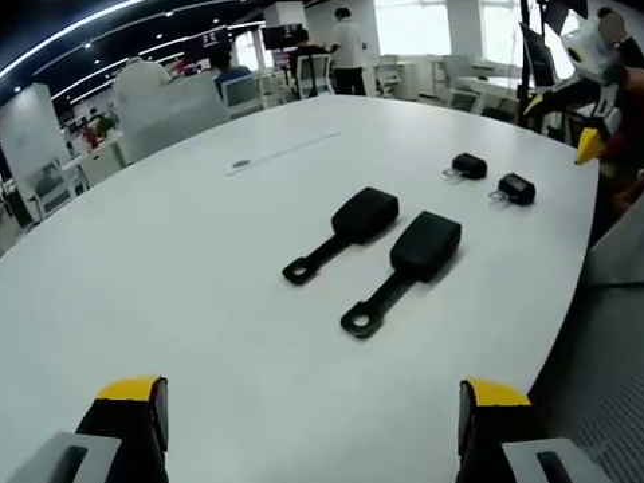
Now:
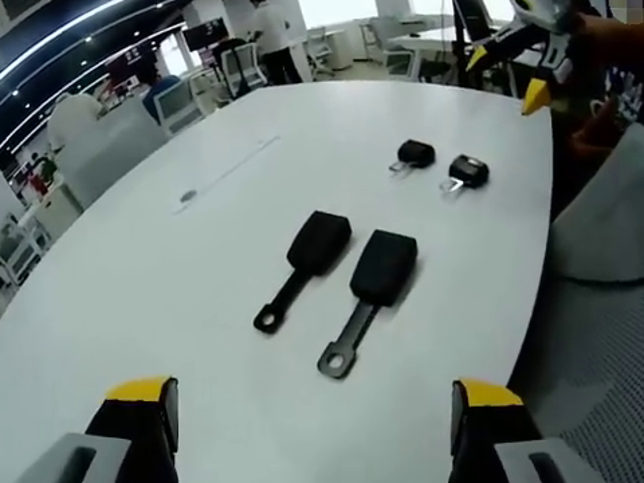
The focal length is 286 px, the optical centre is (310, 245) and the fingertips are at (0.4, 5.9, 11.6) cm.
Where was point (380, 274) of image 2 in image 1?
[421, 249]
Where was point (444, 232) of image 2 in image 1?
[488, 234]
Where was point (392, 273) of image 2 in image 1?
[433, 251]
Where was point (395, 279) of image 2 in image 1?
[435, 258]
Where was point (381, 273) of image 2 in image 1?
[423, 248]
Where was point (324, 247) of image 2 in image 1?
[369, 217]
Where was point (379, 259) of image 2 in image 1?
[422, 236]
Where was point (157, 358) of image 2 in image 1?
[171, 301]
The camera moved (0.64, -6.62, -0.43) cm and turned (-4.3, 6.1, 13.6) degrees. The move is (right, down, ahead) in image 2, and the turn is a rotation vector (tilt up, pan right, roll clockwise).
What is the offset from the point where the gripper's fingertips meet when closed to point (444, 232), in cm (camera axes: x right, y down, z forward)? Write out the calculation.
In image 1: (488, 234)
Lens distortion: too large to triangulate
Depth by eye ≈ 30.7 cm
Right of the camera ≈ 15.6 cm
Down from the camera ≈ -1.5 cm
From the fingertips = (right, down, depth) - fingertips = (15.6, -1.5, 30.7) - (0.4, 5.9, 11.6) = (15.2, -7.4, 19.1) cm
Between the fingers? no
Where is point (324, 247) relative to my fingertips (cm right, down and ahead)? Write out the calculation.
In image 1: (369, 217)
Lens distortion: small
Without the rotation = (369, 217) rotated by (4.3, -6.1, -13.6) degrees = (328, 186)
Parallax in y = 186 - 247 = -61 px
Pixels from centre = 186 - 245 = -59 px
Depth = (focal length × move down - pixels from centre × move ahead) / parallax = (286 × (-6.62) - (-59) × (-0.43)) / (-61) = (-1893.32 - 25.37) / (-61) = -1918.69 / (-61) = 31.5 cm
Right of the camera = (x - centre x) × depth / focal length = (324 - 310) × 31.5 / 286 = 1.5 cm
Down from the camera = (y - centre y) × depth / focal length = (247 - 245) × 31.5 / 286 = 0.2 cm
From the fingertips = (right, down, depth) - fingertips = (1.5, 0.2, 31.5) - (0.4, 5.9, 11.6) = (1.1, -5.7, 19.9) cm
Between the fingers? no
